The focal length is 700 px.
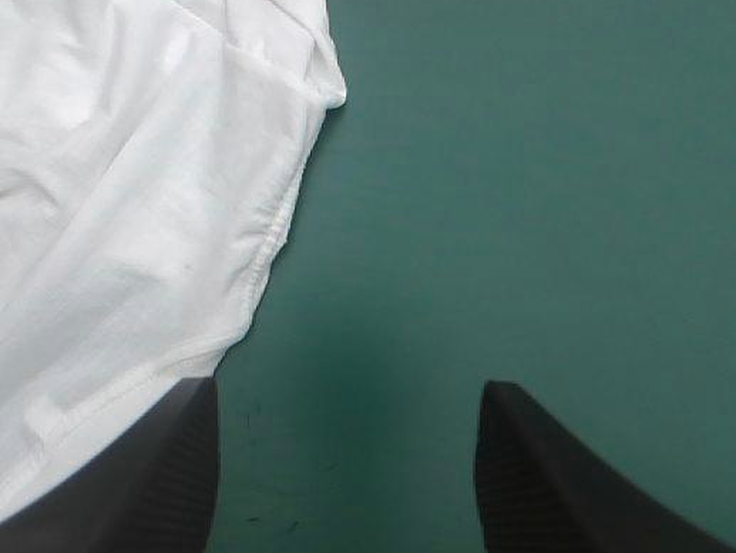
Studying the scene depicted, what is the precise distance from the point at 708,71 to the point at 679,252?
0.094m

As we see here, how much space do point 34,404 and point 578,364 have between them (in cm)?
25.8

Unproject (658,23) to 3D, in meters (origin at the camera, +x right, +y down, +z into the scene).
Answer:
(0.148, -0.129, 0.362)

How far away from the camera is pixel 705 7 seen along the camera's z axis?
0.364 meters

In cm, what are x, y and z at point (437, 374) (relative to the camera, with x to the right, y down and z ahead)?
(3.4, 4.7, 34.4)

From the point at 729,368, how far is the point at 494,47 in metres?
0.193

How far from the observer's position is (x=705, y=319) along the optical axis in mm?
350

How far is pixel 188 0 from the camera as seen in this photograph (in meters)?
0.349

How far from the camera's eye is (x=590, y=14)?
1.186 feet

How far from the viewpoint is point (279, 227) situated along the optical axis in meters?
0.336

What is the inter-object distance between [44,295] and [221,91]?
130 mm

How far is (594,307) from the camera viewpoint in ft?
1.145

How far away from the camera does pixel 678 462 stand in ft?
1.128

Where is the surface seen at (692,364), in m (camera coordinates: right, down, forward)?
(0.155, 0.042, 0.348)

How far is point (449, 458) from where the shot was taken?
0.341 m

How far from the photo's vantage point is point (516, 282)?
34.9 cm

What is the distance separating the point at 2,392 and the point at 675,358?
0.320 metres

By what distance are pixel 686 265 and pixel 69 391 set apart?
0.992 feet
